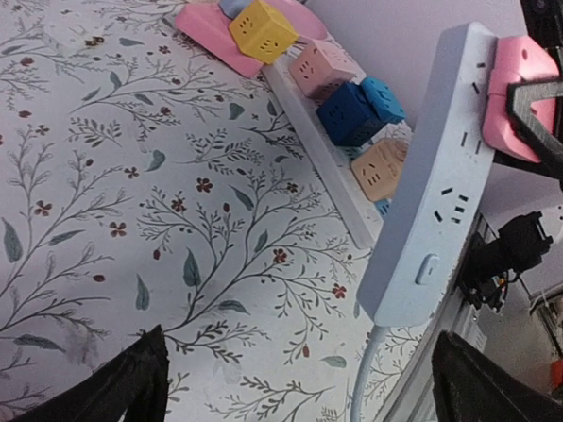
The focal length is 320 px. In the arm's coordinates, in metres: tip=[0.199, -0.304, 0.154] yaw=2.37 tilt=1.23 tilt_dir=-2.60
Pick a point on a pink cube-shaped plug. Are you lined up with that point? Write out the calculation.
Pink cube-shaped plug: pixel (510, 74)
Going straight down, the gripper lands at: (177, 379)
Offset right in the picture ≈ 0.061 m
Offset up in the picture ≈ 0.108 m
Picture right, in the arm's axes = (cos(yaw), sin(yaw)) = (cos(2.37), sin(2.37)) = (-0.717, 0.697)
Picture up, in the arm's axes = (-sin(yaw), cos(yaw)) = (-0.697, -0.717)
Move = offset right × picture right + offset up × picture up = 0.061 × (-0.717, 0.697) + 0.108 × (-0.697, -0.717) = (-0.119, -0.035) m
New position = tip + move = (0.199, -0.304) + (-0.119, -0.035) = (0.080, -0.339) m
Length of the move = √((-0.119)² + (-0.035)²) = 0.124 m
Lined up (within 0.02 m)? 0.124 ≥ 0.02, so no
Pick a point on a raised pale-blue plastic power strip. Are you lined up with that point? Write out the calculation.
Raised pale-blue plastic power strip: pixel (439, 186)
Going straight down, the gripper lands at: (177, 379)
Offset right in the picture ≈ 0.061 m
Offset up in the picture ≈ 0.078 m
Picture right, in the arm's axes = (cos(yaw), sin(yaw)) = (cos(2.37), sin(2.37)) = (-0.717, 0.697)
Picture up, in the arm's axes = (-sin(yaw), cos(yaw)) = (-0.697, -0.717)
Move = offset right × picture right + offset up × picture up = 0.061 × (-0.717, 0.697) + 0.078 × (-0.697, -0.717) = (-0.098, -0.013) m
New position = tip + move = (0.199, -0.304) + (-0.098, -0.013) = (0.101, -0.317) m
Length of the move = √((-0.098)² + (-0.013)²) = 0.099 m
Lined up (within 0.02 m)? 0.099 ≥ 0.02, so no
